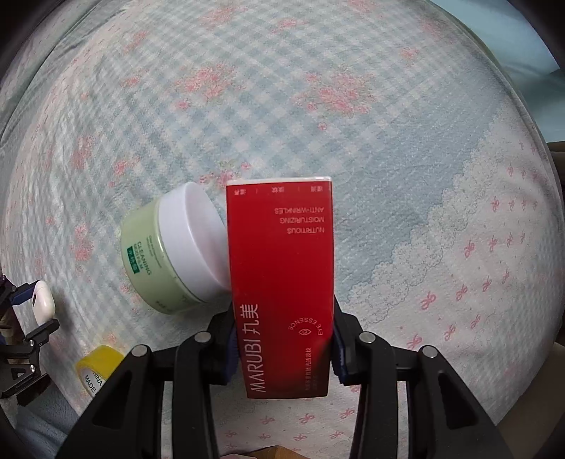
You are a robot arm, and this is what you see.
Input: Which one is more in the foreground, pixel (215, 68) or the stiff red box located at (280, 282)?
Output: The stiff red box located at (280, 282) is the nearer one.
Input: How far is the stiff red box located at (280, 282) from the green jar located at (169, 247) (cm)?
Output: Approximately 5.4 centimeters.
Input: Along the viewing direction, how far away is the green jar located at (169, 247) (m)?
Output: It's 0.090 meters away.
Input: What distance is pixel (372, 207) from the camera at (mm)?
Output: Its depth is about 133 millimeters.
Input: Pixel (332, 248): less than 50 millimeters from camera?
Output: nope
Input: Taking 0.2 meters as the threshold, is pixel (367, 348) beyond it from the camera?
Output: nope
